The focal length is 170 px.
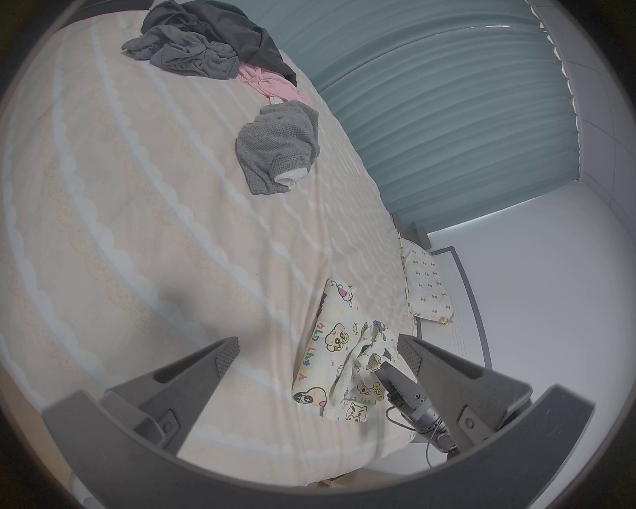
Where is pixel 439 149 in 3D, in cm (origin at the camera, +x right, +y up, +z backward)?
(101.0, 86.0, -108.4)

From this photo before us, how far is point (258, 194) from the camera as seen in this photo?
237 millimetres

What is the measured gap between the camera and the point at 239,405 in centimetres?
12.8

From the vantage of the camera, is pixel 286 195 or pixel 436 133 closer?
pixel 286 195

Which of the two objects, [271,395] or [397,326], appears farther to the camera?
[397,326]

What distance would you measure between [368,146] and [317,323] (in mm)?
1481

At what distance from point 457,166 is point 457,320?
125.2 centimetres

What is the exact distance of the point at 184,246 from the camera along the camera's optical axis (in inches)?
5.51

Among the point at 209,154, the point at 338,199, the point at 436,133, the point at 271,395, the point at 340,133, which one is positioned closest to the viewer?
the point at 271,395

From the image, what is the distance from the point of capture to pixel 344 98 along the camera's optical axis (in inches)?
39.88

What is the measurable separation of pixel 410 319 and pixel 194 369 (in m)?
1.05

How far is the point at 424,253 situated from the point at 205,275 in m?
1.52

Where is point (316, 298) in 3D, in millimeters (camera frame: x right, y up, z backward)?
(-1, -70, -272)

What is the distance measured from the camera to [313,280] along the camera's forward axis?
0.28m

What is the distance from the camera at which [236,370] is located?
143mm

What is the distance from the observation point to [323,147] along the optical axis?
0.53 metres

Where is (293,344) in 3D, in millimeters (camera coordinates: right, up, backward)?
(-31, -119, -211)

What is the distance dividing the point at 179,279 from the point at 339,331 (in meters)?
0.21

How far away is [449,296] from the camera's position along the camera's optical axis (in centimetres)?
107.7

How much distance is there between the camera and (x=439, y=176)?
124.1 cm

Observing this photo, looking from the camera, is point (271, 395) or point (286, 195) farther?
point (286, 195)

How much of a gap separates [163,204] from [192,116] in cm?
15.2

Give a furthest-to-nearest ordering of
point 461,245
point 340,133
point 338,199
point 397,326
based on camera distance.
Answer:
point 461,245 > point 340,133 > point 397,326 > point 338,199
